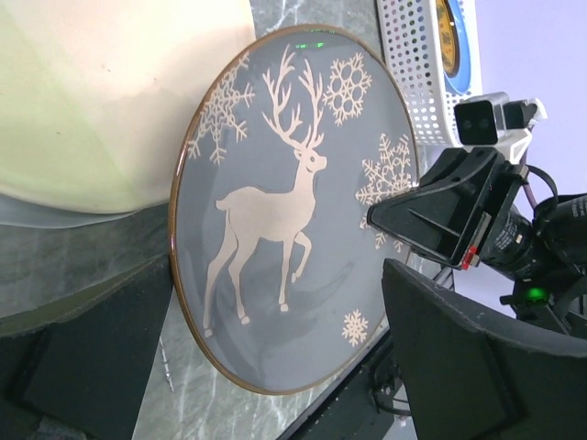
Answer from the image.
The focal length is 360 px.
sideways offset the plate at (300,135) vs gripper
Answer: Right 0.9 cm.
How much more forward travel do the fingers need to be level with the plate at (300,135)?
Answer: Approximately 8.8 cm.
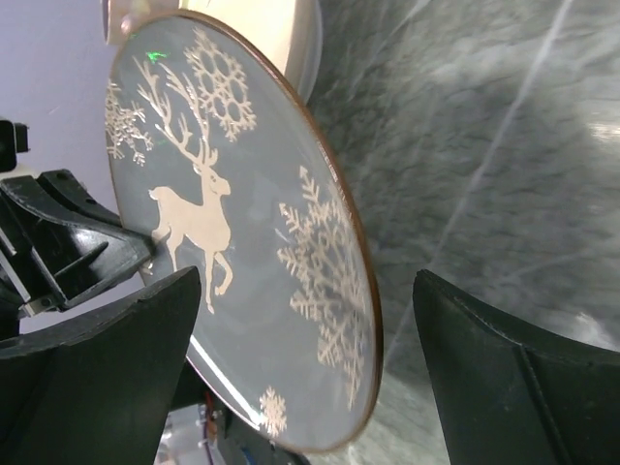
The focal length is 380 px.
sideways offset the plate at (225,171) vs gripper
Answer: Left 3.6 cm.
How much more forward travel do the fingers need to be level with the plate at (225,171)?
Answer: Approximately 4.5 cm.
